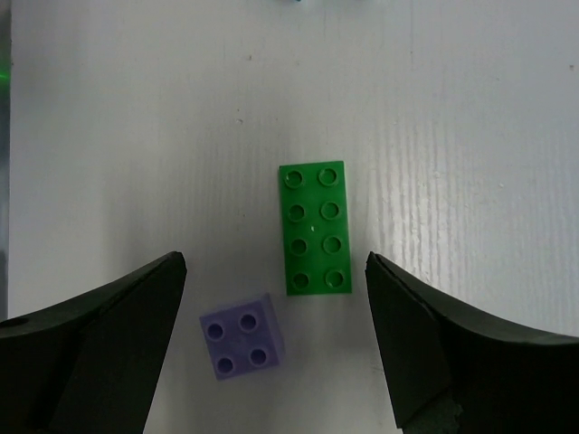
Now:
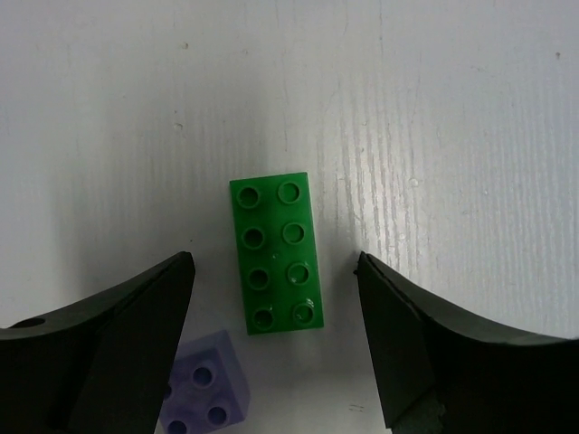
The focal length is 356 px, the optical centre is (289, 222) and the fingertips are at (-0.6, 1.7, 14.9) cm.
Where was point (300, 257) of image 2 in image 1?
[335, 230]
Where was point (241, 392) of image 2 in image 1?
[277, 340]
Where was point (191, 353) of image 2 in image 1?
[239, 303]
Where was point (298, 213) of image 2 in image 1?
[334, 194]
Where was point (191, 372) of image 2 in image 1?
[239, 318]
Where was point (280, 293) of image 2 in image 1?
[316, 260]
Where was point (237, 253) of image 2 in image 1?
[282, 224]
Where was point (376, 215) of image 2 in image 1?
[402, 201]
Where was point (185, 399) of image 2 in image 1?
[233, 340]
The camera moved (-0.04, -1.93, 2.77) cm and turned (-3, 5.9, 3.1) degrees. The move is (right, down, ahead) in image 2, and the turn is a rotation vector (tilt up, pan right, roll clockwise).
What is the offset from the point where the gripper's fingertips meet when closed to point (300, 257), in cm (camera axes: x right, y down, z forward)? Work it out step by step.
Match in image 1: (335, 230)
Lens distortion: small
Corrected for the turn = (335, 230) rotated by (3, -5.9, -3.1) degrees = (298, 210)
Disparity in y = 210 − 257 = -47 px
Pixels from centre = 210 − 222 = -12 px
Depth = (focal length × move down − pixels from centre × move ahead) / disparity = (356 × (-1.93) − (-12) × 2.77) / (-47) = (-687.08 − (-33.24)) / (-47) = -653.84 / (-47) = 13.9 cm
Right of the camera = (x − centre x) × depth / focal length = (300 − 289) × 13.9 / 356 = 0.4 cm
Down from the camera = (y − centre y) × depth / focal length = (257 − 222) × 13.9 / 356 = 1.4 cm
From the fingertips = (right, down, depth) − fingertips = (0.4, 1.4, 13.9) − (-0.6, 1.7, 14.9) = (1.0, -0.3, -1.0) cm
Between the fingers? yes
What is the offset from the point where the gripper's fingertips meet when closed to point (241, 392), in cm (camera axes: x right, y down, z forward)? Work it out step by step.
Match in image 1: (277, 340)
Lens distortion: small
Corrected for the turn = (277, 340) rotated by (3, -5.9, -3.1) degrees = (246, 322)
Disparity in y = 322 − 392 = -70 px
Pixels from centre = 322 − 222 = 100 px
Depth = (focal length × move down − pixels from centre × move ahead) / disparity = (356 × (-1.93) − 100 × 2.77) / (-70) = (-687.08 − 277) / (-70) = -964.08 / (-70) = 13.8 cm
Right of the camera = (x − centre x) × depth / focal length = (241 − 289) × 13.8 / 356 = -1.9 cm
Down from the camera = (y − centre y) × depth / focal length = (392 − 222) × 13.8 / 356 = 6.6 cm
From the fingertips = (right, down, depth) − fingertips = (-1.9, 6.6, 13.8) − (-0.6, 1.7, 14.9) = (-1.3, 4.9, -1.1) cm
Between the fingers? no
